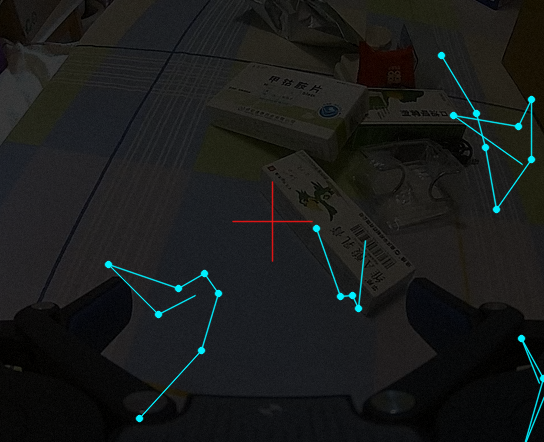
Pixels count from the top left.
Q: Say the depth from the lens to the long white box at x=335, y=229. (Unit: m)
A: 0.278 metres.
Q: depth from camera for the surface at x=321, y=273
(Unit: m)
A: 0.288 metres.
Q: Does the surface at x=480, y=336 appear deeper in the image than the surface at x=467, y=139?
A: No.
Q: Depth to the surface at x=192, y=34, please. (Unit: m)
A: 0.467 metres.
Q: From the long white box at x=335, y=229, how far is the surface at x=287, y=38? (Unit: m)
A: 0.293 metres.
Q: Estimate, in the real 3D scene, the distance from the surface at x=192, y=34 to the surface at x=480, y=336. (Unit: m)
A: 0.479 metres.
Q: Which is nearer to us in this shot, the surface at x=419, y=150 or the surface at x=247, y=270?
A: The surface at x=247, y=270.
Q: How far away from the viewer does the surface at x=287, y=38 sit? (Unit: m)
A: 0.469 metres.
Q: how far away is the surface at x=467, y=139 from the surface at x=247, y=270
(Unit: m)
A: 0.264 metres.
